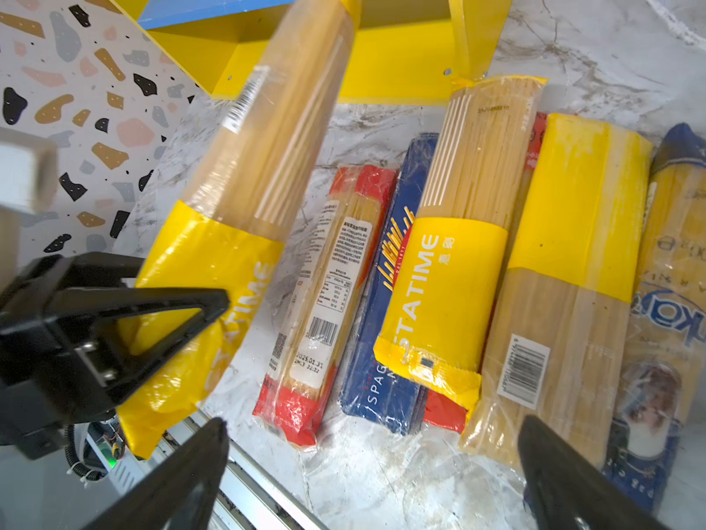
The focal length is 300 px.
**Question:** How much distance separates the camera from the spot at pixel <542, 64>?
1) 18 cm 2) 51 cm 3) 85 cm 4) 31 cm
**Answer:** 4)

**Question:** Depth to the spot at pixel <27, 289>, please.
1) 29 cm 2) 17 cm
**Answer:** 2)

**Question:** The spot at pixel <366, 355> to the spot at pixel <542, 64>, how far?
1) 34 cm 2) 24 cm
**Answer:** 1)

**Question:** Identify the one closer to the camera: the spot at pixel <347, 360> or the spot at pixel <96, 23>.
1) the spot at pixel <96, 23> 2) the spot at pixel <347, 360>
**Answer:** 2)

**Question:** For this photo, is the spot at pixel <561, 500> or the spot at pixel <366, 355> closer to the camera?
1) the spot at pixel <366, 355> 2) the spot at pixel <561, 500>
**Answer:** 2)

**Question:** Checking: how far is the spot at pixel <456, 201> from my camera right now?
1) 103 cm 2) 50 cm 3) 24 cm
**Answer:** 3)

